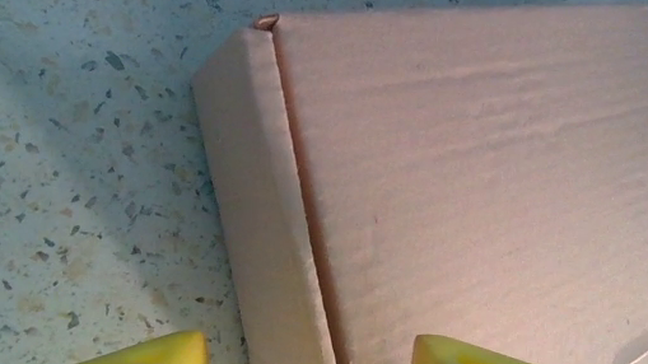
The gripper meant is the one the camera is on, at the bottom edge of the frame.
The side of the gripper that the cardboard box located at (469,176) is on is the right.
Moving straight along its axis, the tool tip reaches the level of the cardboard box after 3.6 cm.
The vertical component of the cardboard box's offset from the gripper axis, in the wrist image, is 2.1 cm up.
